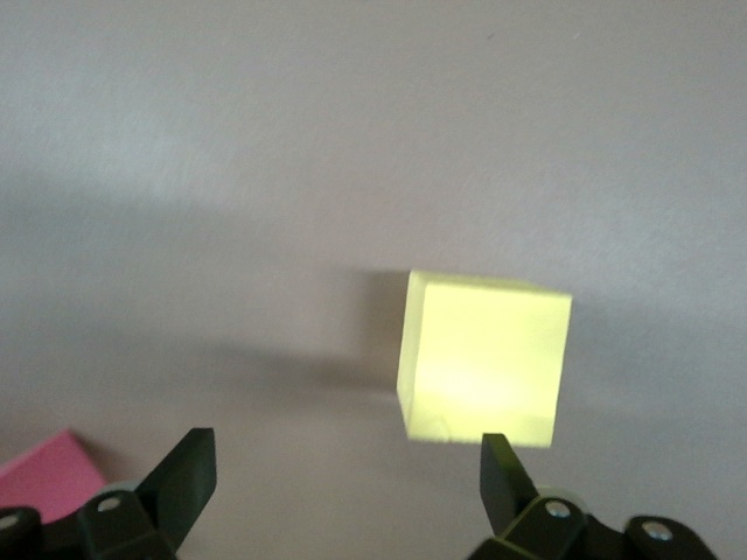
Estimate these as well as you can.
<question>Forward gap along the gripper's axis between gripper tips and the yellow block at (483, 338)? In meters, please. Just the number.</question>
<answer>0.020</answer>
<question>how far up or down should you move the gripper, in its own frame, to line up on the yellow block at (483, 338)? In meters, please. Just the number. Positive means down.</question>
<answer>-0.039</answer>
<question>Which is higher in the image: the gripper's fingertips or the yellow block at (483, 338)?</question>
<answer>the yellow block at (483, 338)</answer>
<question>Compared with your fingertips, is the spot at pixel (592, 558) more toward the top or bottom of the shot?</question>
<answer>bottom</answer>
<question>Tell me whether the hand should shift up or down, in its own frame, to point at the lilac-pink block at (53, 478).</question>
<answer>down</answer>
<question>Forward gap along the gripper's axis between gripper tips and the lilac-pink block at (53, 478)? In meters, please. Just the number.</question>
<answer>0.047</answer>
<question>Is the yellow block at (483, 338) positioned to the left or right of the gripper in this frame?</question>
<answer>right</answer>
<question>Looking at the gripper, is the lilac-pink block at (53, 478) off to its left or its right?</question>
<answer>left</answer>
